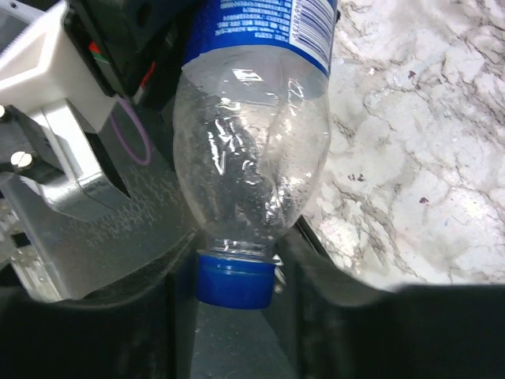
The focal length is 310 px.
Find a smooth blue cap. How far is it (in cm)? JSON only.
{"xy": [229, 283], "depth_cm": 10.9}
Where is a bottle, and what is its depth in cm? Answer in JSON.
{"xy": [251, 128], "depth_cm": 11.2}
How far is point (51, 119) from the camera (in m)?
0.109
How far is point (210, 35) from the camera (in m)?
0.120
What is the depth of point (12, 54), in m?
0.105
